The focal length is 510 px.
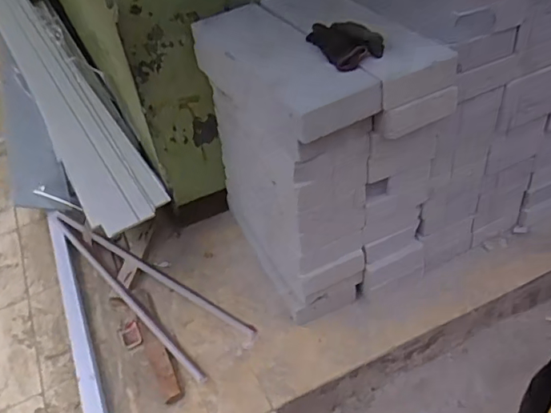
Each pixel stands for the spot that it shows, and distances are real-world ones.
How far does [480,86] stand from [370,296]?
67.4 cm

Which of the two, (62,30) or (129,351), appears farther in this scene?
(62,30)

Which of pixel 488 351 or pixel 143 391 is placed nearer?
pixel 143 391

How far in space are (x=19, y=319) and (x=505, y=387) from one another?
1.534 meters

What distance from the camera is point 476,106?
133.4 centimetres

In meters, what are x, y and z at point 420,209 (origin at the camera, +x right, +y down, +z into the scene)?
(0.415, 0.008, 1.478)

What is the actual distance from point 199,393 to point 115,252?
61.5 centimetres

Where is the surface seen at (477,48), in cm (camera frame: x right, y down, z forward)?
(47.4, -37.1, 120.6)

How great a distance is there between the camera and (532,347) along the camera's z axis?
163.2 centimetres

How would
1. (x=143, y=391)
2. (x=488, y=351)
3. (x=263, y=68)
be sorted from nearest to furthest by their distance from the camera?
(x=263, y=68)
(x=143, y=391)
(x=488, y=351)

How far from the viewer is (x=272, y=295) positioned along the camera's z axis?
1595 mm

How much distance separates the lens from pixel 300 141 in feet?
3.618

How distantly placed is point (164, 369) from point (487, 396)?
0.939 m

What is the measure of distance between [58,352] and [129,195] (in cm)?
52.3

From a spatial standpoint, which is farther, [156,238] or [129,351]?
[156,238]

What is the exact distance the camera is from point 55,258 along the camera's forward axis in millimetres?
1795

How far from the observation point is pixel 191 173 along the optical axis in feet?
5.759

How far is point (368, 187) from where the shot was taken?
1323 mm

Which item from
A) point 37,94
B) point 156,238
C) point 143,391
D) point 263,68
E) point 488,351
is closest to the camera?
point 263,68

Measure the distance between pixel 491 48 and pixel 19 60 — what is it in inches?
83.05

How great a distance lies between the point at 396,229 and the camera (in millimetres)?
1489

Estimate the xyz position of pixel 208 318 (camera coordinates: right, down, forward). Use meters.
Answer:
(-0.205, 0.342, 1.577)

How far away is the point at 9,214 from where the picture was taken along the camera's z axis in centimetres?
200.9
